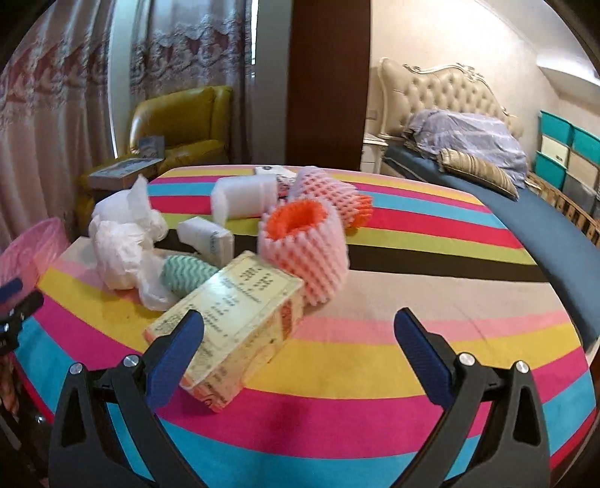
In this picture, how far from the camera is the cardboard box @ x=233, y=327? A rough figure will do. Approx. 118 mm.
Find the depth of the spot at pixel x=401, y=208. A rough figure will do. Approx. 350 mm.
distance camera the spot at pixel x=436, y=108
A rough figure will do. Approx. 1490 mm.
